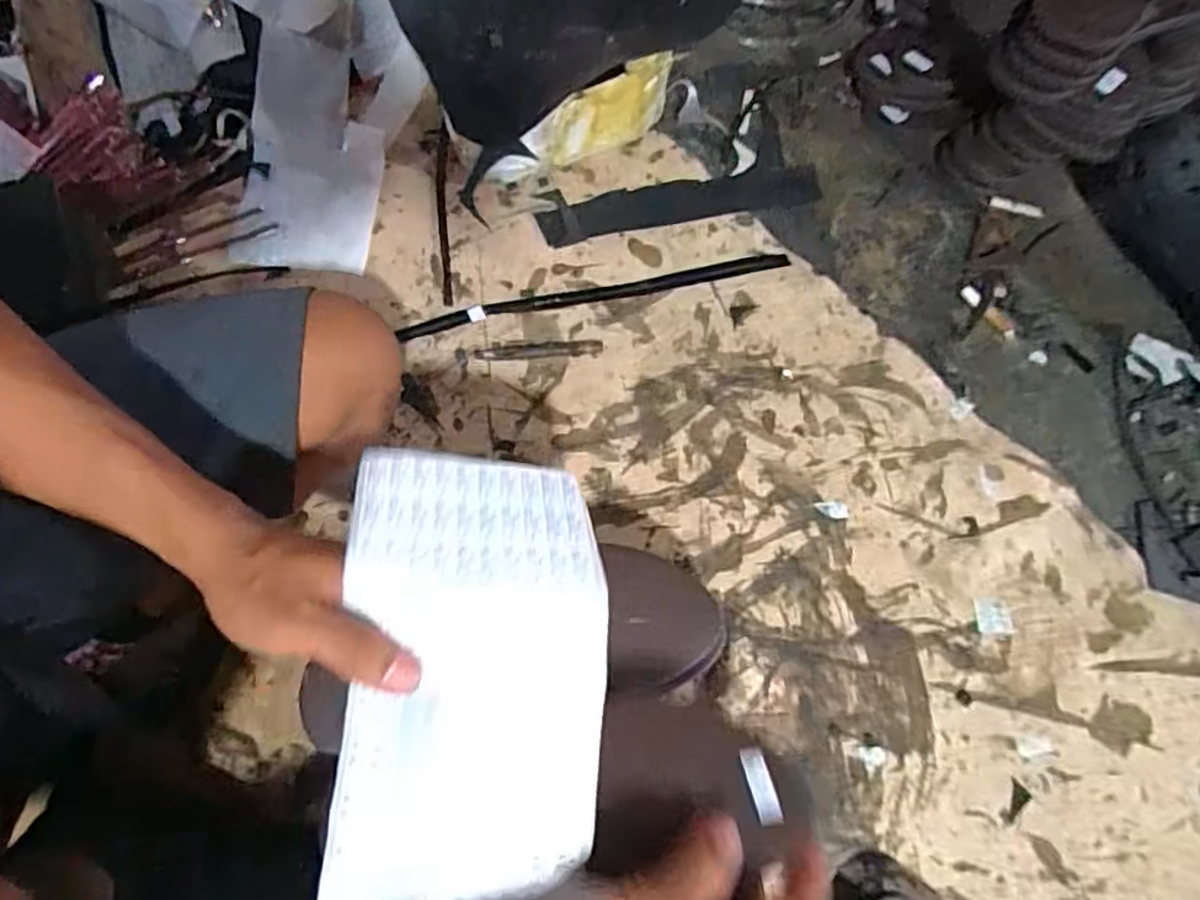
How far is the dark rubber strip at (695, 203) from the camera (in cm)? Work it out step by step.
Edges: (537, 227), (817, 180)
True size: about 25.5 cm
Size in the image = sqrt((817 - 537)^2 + (227 - 180)^2) = 284 px
Focal length: about 700 px
Distance = focal length * true size / size in the image = 700 * 25.5 / 284 = 62.9 cm
